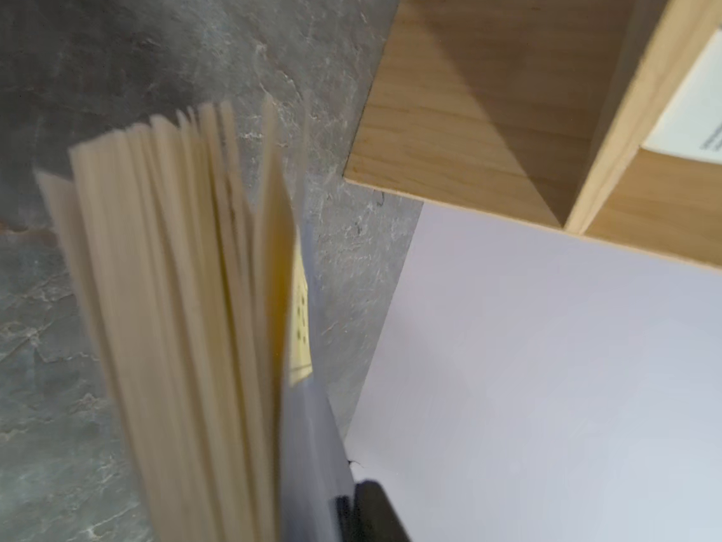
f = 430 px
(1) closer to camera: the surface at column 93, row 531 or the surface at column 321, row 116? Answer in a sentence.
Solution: The surface at column 93, row 531 is closer to the camera.
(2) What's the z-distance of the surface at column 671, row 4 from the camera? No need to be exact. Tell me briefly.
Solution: Estimated at 13 cm.
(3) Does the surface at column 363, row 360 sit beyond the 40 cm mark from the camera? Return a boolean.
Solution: True
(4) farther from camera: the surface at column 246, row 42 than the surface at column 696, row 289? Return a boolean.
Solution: False
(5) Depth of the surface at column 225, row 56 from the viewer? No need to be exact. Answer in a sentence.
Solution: The depth is 24 cm.
